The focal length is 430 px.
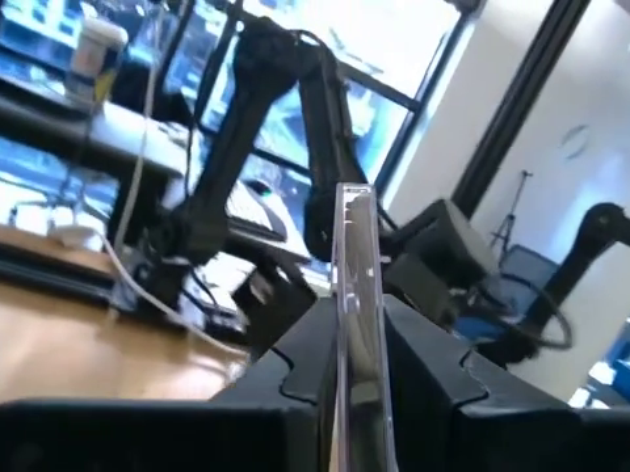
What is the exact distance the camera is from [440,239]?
34.5cm

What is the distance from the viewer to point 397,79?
292.9 cm

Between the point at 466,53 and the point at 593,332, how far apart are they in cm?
197.5

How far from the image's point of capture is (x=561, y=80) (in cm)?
232.3

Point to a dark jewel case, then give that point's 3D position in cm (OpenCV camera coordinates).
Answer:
(355, 281), at (0.9, 1.0, 9.4)

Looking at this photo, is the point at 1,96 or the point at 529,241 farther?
the point at 529,241

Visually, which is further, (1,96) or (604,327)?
(604,327)

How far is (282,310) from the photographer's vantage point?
0.32m

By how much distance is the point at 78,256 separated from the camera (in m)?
0.65

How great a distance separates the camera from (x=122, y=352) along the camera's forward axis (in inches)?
19.71

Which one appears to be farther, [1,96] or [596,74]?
[596,74]

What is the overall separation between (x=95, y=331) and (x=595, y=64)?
2733 mm

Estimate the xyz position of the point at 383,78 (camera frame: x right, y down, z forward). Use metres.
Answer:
(0.469, -1.082, 2.927)

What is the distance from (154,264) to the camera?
22.41 inches

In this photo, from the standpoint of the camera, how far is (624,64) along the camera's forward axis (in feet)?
7.61

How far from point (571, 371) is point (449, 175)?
156.5 centimetres

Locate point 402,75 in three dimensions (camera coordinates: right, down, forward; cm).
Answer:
(59.3, -109.6, 292.0)

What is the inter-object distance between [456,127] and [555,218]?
0.80 meters
